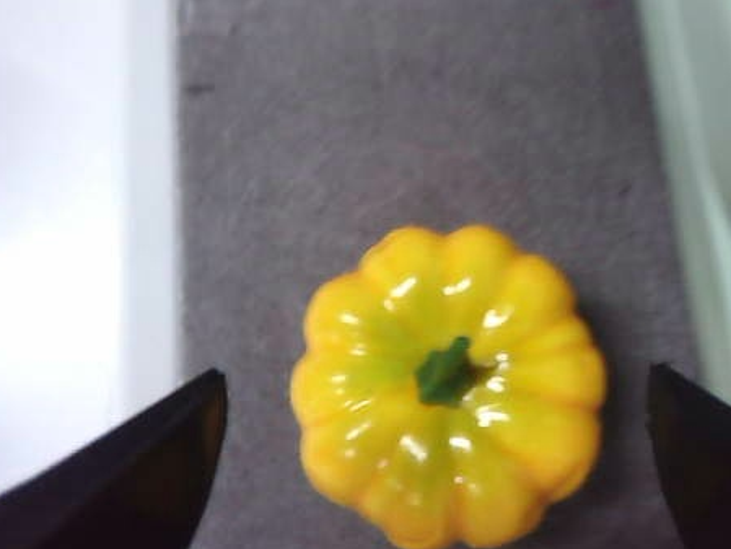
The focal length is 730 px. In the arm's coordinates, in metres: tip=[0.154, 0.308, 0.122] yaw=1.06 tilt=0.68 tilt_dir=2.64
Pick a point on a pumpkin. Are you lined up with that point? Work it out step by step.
Pumpkin: pixel (450, 385)
Where the gripper would land if it went straight down: (439, 406)
Error right in the picture ~ 0.003 m
Error up in the picture ~ 0.004 m
Picture right, in the arm's axes = (cos(yaw), sin(yaw)) = (cos(1.06), sin(1.06)) = (0.489, 0.872)
Picture up, in the arm's axes = (-sin(yaw), cos(yaw)) = (-0.872, 0.489)
Move = error right * picture right + error up * picture up = 0.003 * (0.489, 0.872) + 0.004 * (-0.872, 0.489) = (-0.002, 0.005) m
New position = tip + move = (0.154, 0.308) + (-0.002, 0.005) = (0.152, 0.313) m
Distance to move = sqrt((-0.002)**2 + 0.005**2) = 0.005 m
Lined up (within 0.02 m)? 0.005 < 0.02, so yes
